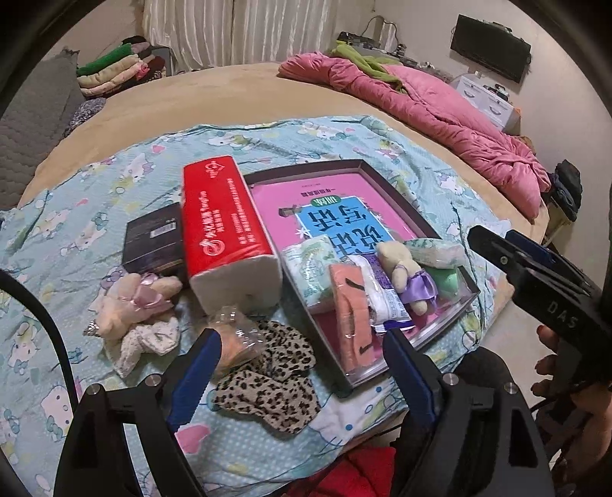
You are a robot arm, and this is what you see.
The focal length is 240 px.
> Tell which is farther away: the spot at pixel (x=403, y=158) or the spot at pixel (x=268, y=289).
spot at pixel (x=403, y=158)
> So how far away from us is the spot at pixel (x=440, y=250) in this picture? Use centimeters. Number only.
23.3
> Which is nearer to us in this shot, the spot at pixel (x=226, y=298) or the spot at pixel (x=172, y=135)?
spot at pixel (x=226, y=298)
> i need the depth for the spot at pixel (x=163, y=297)
Use centimeters. Number only.
19.0
> Is the spot at pixel (x=329, y=429) less than 40 cm out from the lens? Write 1 for yes and 0 for no.
1
